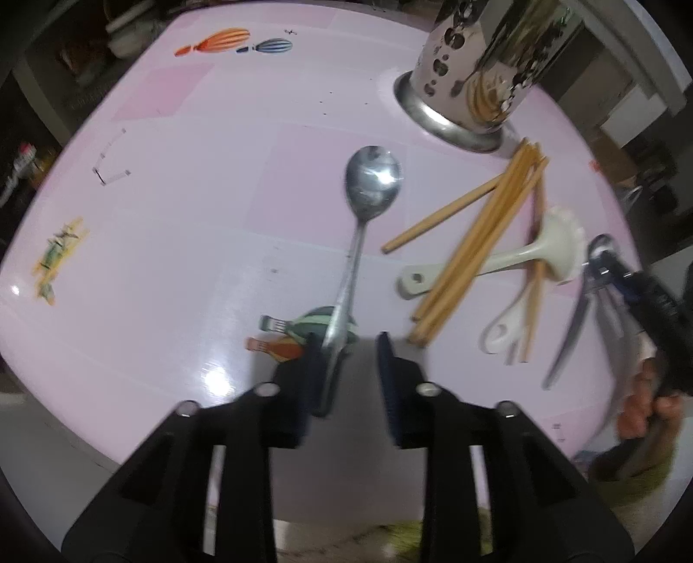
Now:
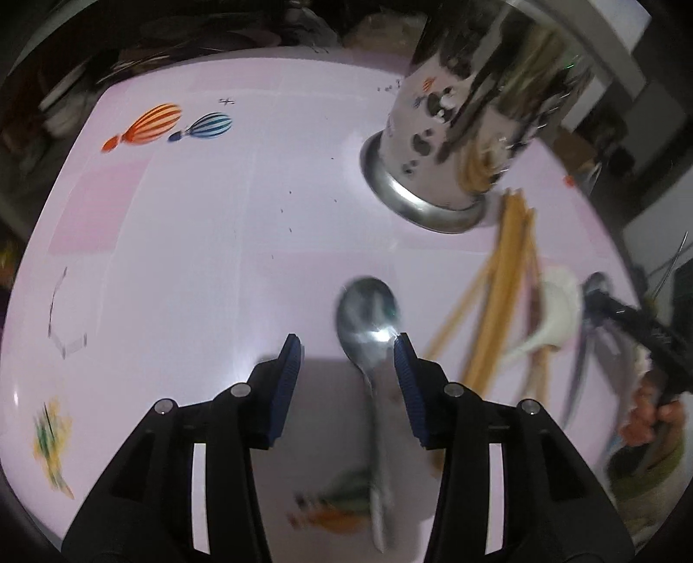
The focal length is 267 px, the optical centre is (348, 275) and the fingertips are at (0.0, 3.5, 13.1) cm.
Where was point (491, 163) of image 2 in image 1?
[495, 99]
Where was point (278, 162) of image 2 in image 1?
[326, 74]
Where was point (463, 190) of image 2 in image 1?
[472, 114]
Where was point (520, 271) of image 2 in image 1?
[522, 194]
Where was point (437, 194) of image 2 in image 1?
[451, 111]
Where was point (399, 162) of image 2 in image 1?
[423, 83]
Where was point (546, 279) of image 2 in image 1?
[550, 212]
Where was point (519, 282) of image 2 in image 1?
[521, 202]
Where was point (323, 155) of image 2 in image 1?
[363, 76]
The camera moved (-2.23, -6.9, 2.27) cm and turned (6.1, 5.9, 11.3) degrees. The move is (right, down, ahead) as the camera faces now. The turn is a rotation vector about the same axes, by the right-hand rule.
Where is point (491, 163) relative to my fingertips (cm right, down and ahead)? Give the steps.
In image 1: (495, 99)
Lens distortion: too large to triangulate
Depth by eye ≈ 13.8 cm
Right of the camera ≈ 8.9 cm
Down from the camera ≈ -7.0 cm
From the fingertips = (right, down, depth) − fingertips = (8.9, -7.0, 13.8) − (0.0, 3.5, 13.1) = (8.9, -10.5, 0.7) cm
Would the fingertips close on that exact spot? no
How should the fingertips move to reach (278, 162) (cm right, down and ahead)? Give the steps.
In image 1: (326, 74)
Lens distortion: too large to triangulate
Depth by eye ≈ 18.7 cm
Right of the camera ≈ -5.4 cm
Down from the camera ≈ -8.7 cm
From the fingertips = (right, down, depth) − fingertips = (-5.4, -8.7, 18.7) − (0.0, 3.5, 13.1) = (-5.4, -12.2, 5.6) cm
Would the fingertips close on that exact spot? no
